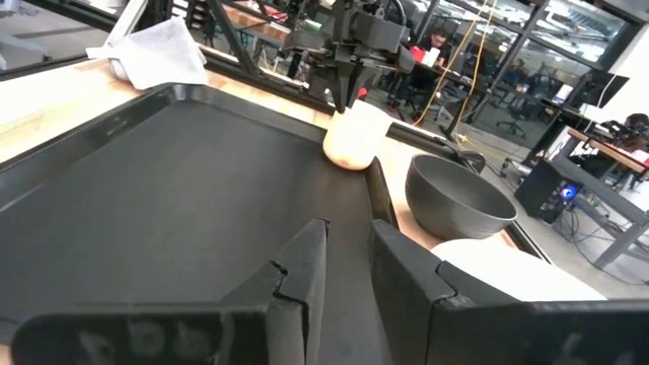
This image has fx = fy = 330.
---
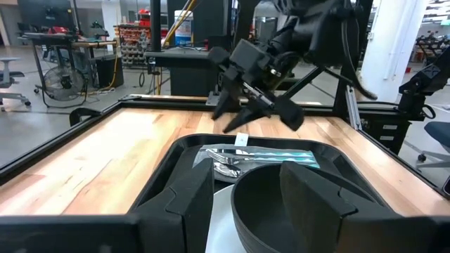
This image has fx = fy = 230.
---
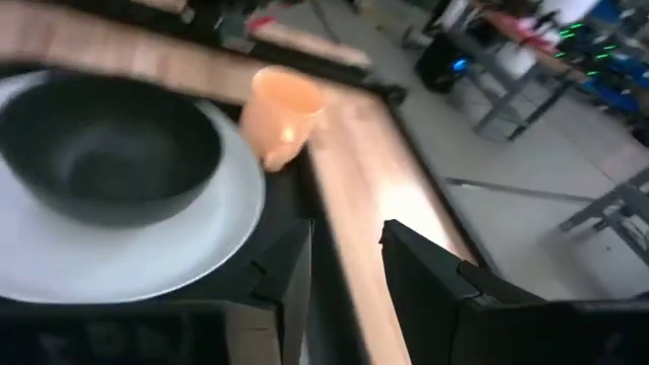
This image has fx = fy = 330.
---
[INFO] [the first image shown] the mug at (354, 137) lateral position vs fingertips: Right 3.9 cm
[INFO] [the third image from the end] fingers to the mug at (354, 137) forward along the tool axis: 38.8 cm
